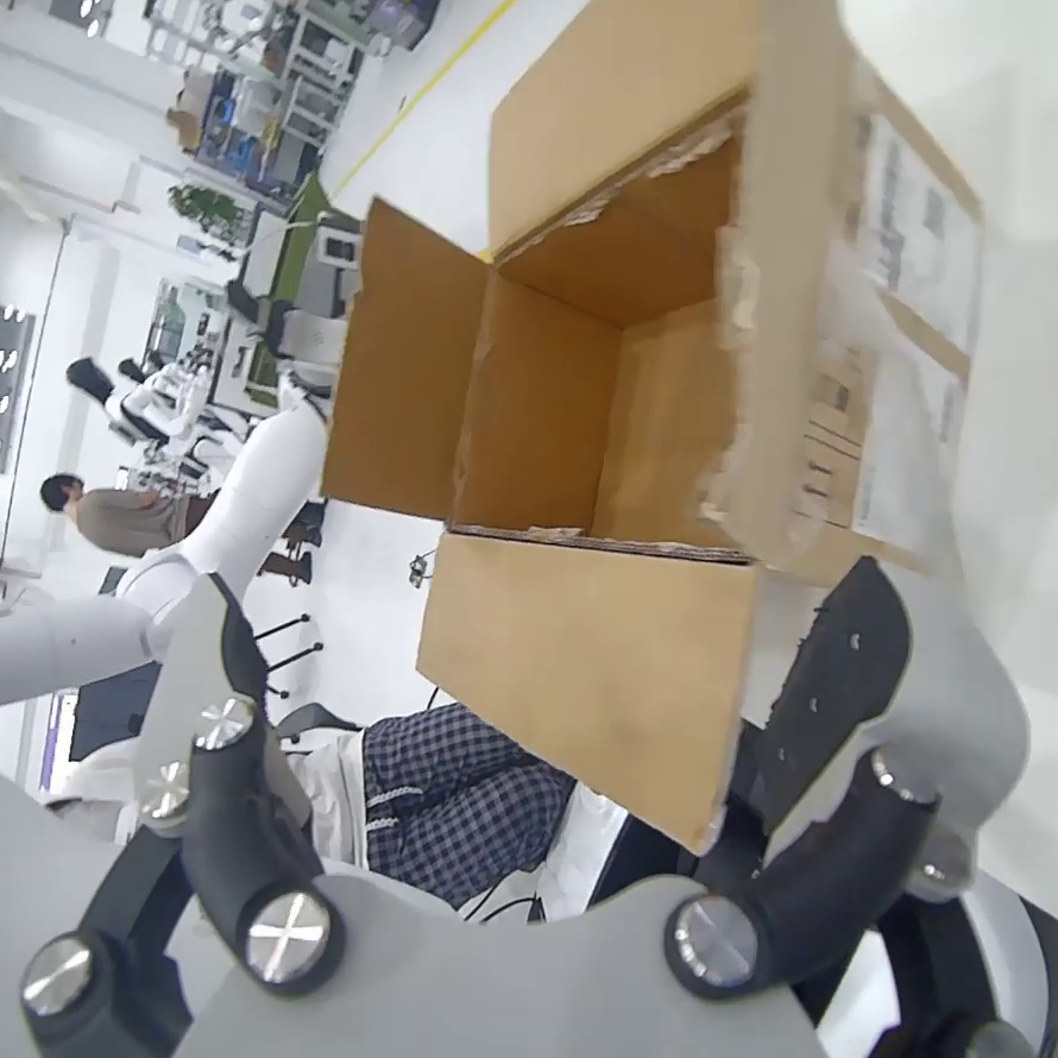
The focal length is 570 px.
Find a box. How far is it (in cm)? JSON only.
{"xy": [618, 427], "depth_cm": 54.0}
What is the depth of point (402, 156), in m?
3.451
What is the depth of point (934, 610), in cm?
7.8
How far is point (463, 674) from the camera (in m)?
0.406
